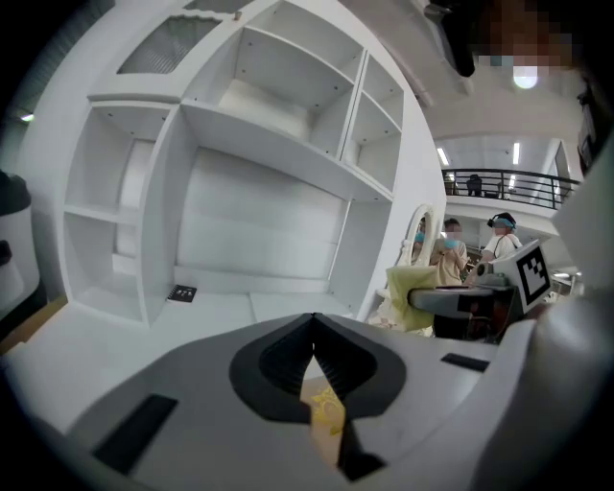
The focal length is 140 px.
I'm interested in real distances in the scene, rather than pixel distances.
What's the distance between the spot at (334, 167) and the spot at (401, 227)?
Answer:
Straight line: 925 millimetres.
Between the spot at (334, 167) and the spot at (401, 227), which is at greater depth?
Answer:
That would be the spot at (401, 227).
At what distance from the camera does the spot at (209, 278) appear?
Answer:
That's 471 millimetres.
The spot at (223, 287) from the spot at (209, 278), distance?
Answer:
roughly 61 millimetres
depth from camera for the spot at (266, 275)
Answer:
I'd say 604 millimetres.
Estimate how far from the lens the spot at (223, 287) is.
Answer:
Maybe 498 millimetres.
